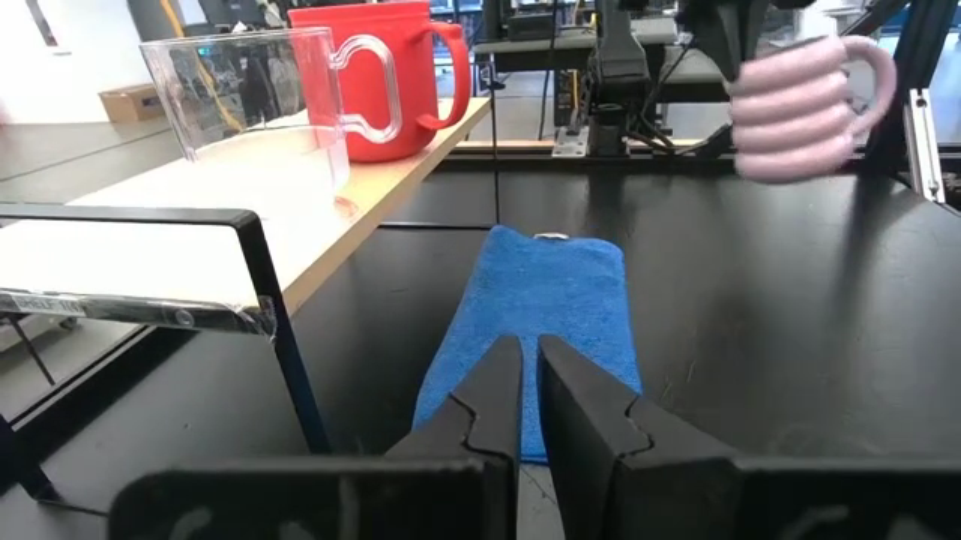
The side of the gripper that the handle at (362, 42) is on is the left.
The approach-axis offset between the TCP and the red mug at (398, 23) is 21.7 centimeters.
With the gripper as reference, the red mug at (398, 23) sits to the left.
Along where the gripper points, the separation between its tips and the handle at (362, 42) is 13.0 centimeters.
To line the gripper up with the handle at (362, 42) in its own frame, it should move 6.2 centimeters left and 7.8 centimeters up.
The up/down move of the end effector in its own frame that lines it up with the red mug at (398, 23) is 9.7 centimeters up.
